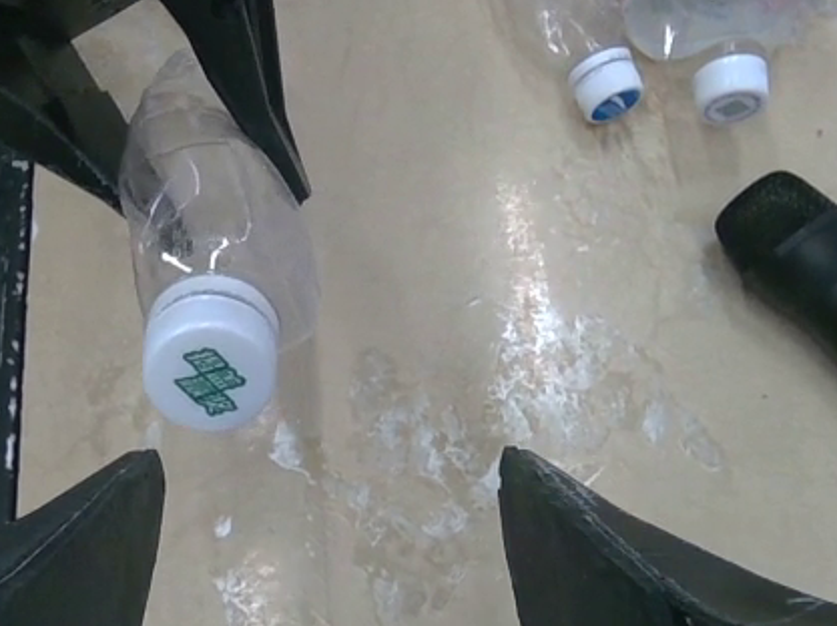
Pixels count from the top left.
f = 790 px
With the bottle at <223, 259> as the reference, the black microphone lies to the right in the picture.
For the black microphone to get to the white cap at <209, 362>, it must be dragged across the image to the left.
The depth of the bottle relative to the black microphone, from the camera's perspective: closer.
